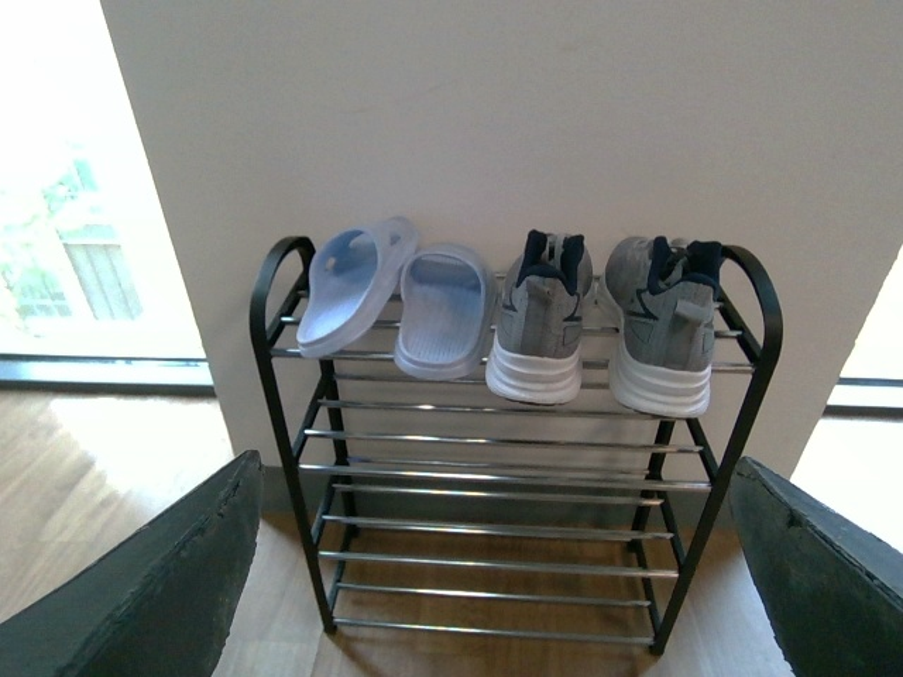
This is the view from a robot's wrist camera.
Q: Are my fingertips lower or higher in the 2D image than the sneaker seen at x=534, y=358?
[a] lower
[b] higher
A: [a] lower
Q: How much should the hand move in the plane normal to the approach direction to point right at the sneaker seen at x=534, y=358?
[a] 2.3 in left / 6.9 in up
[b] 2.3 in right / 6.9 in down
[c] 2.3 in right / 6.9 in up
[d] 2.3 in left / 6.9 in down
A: [b] 2.3 in right / 6.9 in down
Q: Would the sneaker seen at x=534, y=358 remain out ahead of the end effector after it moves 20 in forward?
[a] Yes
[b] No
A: [b] No
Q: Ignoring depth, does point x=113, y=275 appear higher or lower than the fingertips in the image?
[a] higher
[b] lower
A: [a] higher
